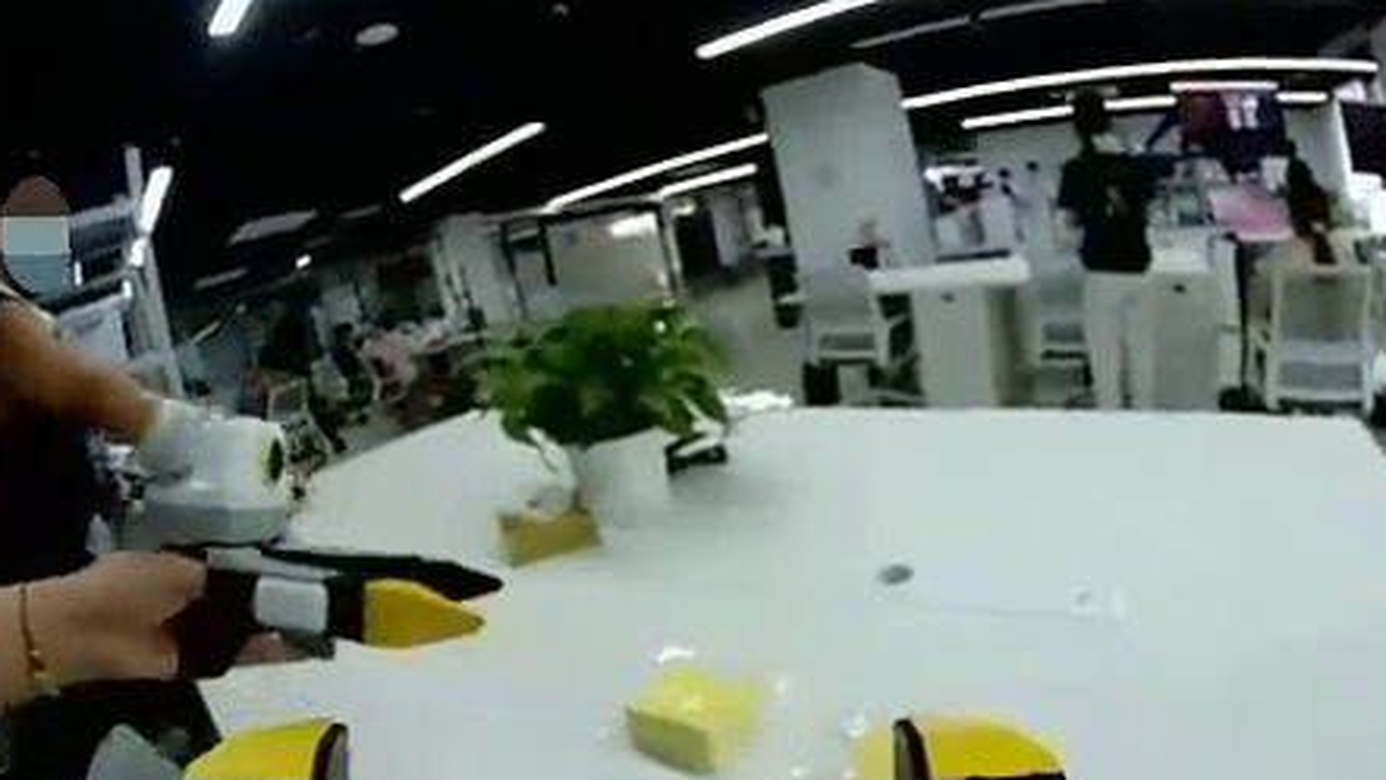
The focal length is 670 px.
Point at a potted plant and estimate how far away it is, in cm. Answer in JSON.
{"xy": [608, 385], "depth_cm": 88.9}
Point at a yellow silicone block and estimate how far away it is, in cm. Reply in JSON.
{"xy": [693, 718], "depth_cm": 46.7}
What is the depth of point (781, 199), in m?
5.705
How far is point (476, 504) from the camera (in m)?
1.237
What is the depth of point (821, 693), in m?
0.511
